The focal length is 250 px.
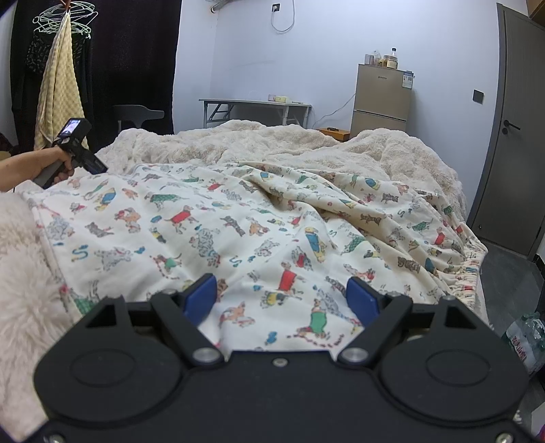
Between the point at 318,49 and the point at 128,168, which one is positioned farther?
the point at 318,49

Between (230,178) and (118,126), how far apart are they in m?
1.861

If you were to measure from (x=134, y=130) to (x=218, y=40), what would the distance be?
7.149 feet

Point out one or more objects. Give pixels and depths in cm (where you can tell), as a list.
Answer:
- bed (307,143): 124.5 cm
- printed garment (238,232)

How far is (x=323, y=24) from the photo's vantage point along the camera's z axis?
1.716 meters

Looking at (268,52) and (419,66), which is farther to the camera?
(268,52)

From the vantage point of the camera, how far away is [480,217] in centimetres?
160.6

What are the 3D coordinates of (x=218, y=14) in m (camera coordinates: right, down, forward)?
(-0.735, -2.436, 2.140)

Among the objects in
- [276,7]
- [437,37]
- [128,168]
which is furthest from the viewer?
[276,7]

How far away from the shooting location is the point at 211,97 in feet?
8.474

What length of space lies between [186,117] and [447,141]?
2477 millimetres

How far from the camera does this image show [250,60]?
7.263 feet

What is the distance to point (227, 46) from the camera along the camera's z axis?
227.2cm

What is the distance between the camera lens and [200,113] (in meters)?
2.531

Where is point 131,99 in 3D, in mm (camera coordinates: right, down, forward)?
(-1256, -1035, 1670)

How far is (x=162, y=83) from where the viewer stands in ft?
6.254

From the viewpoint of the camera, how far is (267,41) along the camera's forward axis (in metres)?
2.039

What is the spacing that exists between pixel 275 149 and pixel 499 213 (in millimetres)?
1867
